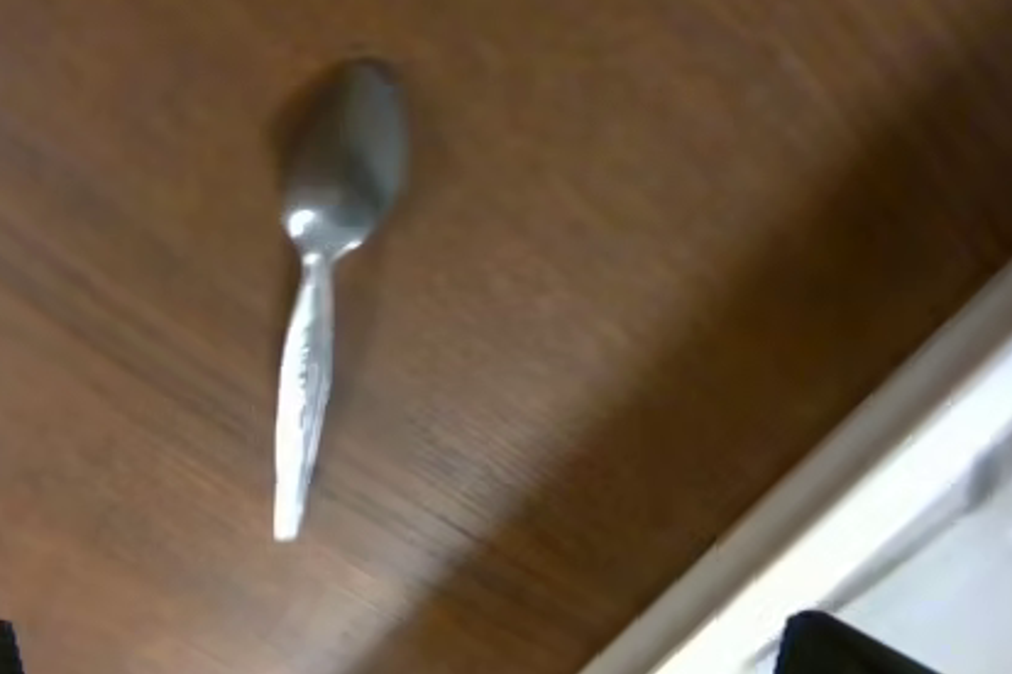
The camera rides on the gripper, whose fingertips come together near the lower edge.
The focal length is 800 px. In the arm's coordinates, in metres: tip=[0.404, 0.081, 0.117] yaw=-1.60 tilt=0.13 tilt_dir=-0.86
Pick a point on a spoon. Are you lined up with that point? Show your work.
Spoon: at (319, 279)
Going straight down, the gripper lands at: (357, 333)
Error right in the picture ≈ -0.010 m
Error up in the picture ≈ 0.016 m
Picture right, in the arm's axes = (cos(yaw), sin(yaw)) = (cos(-1.60), sin(-1.60)) = (-0.029, -1.000)
Picture up, in the arm's axes = (-sin(yaw), cos(yaw)) = (1.000, -0.029)
Move = error right × picture right + error up × picture up = -0.010 × (-0.029, -1.000) + 0.016 × (1.000, -0.029) = (0.016, 0.010) m
Goal = tip + move = (0.404, 0.081) + (0.016, 0.010) = (0.420, 0.091) m
Length of the move = √(0.016² + 0.010²) = 0.019 m
Lined up (within 0.02 m)? 0.019 < 0.02, so yes
